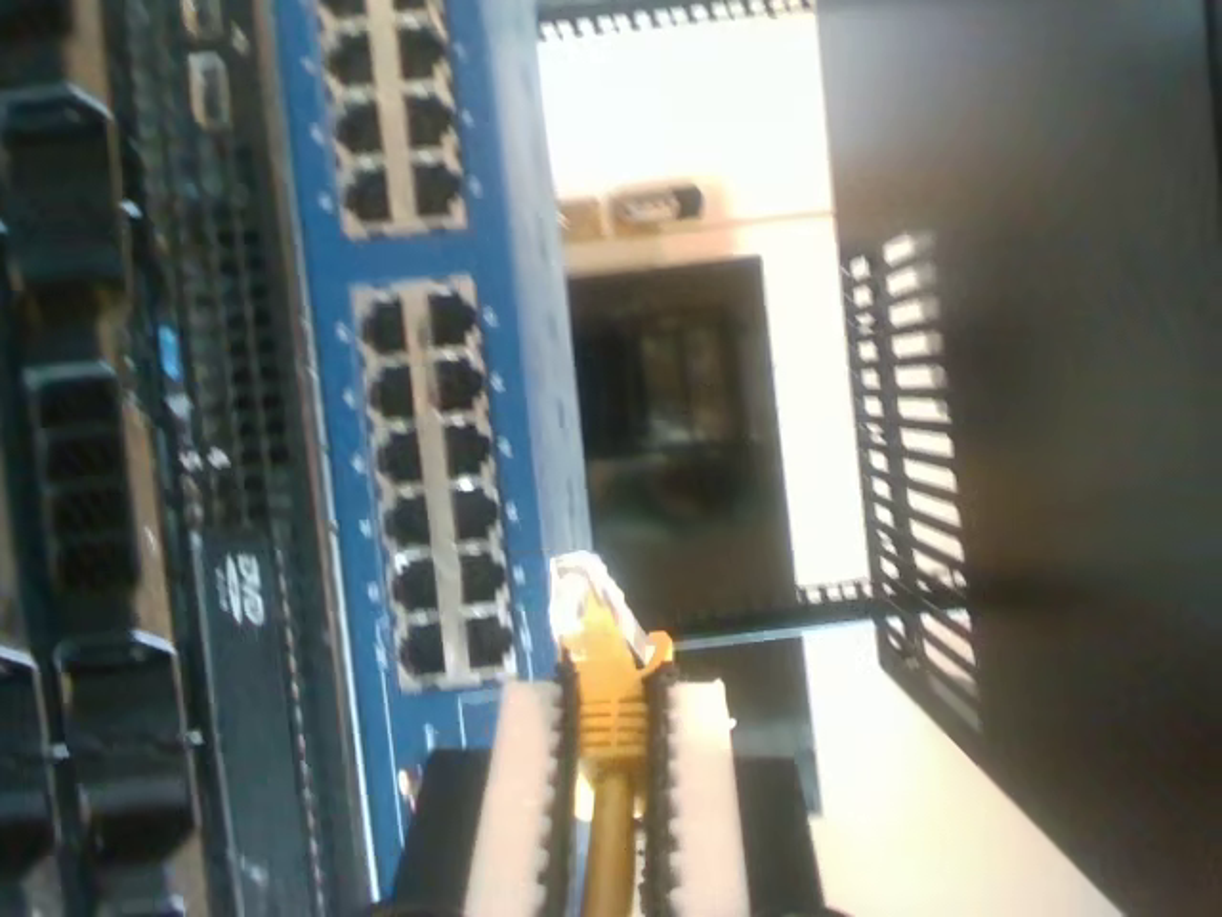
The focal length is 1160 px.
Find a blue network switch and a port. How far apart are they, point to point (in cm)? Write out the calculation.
Blue network switch: pixel (422, 180), depth ≈ 24.6 cm
Port: pixel (489, 640), depth ≈ 25.3 cm
Gap across the image ≈ 9.9 cm
Depth gap = 25.3 − 24.6 = 0.7 cm
Total distance = √(gap across the image² + depth gap²) = √(9.9² + 0.7²) = 9.9 cm
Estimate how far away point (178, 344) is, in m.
0.23
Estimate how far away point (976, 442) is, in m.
0.45
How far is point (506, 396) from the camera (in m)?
0.25
